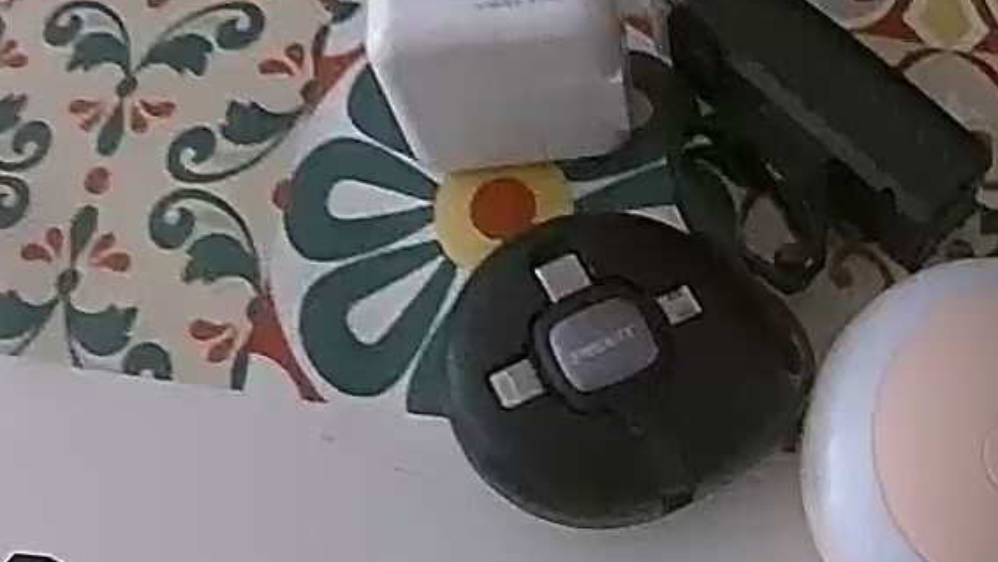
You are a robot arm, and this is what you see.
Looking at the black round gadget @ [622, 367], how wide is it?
0.057 m
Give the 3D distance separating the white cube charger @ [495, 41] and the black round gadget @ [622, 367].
0.058 m
